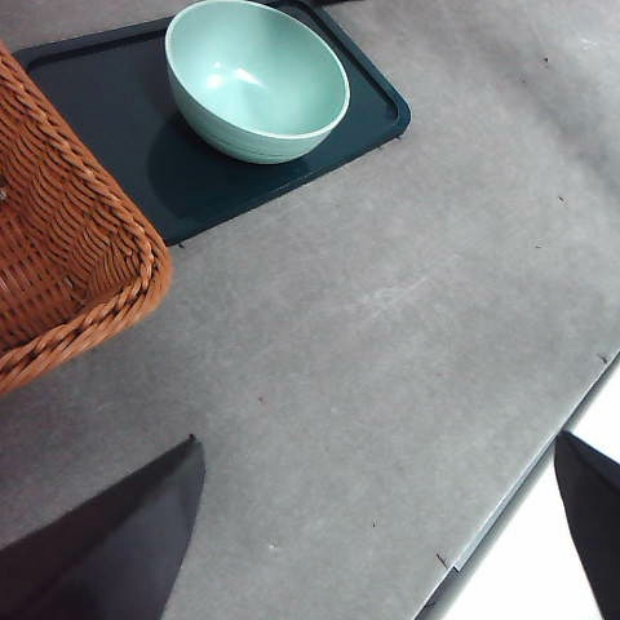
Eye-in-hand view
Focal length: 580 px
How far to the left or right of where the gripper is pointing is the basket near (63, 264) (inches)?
The sideways correction needed to align the end effector with the basket is 6.9 in left.
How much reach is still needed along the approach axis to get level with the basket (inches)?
Depth-wise, along the approach, the basket lies in front of the fingers by 8.1 in.
